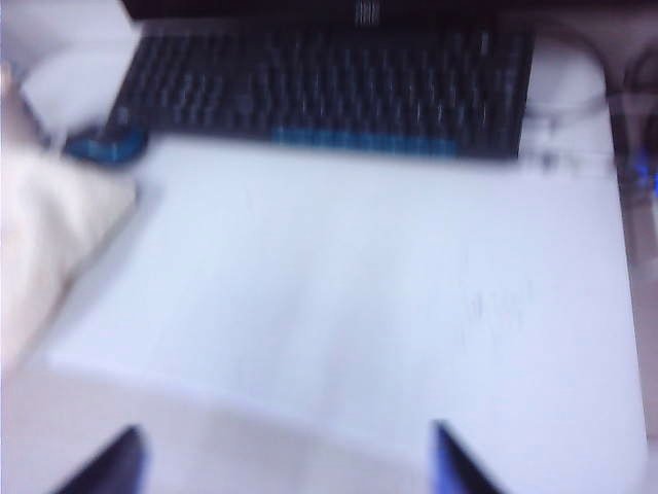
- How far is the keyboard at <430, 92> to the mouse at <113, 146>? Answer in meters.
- approx 0.327 m
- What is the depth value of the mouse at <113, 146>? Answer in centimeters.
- Its depth is about 49.0 cm.
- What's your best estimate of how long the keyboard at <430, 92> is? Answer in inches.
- My estimate is 17.3 in.
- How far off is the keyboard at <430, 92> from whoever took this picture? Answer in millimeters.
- It's roughly 441 mm from the lens.
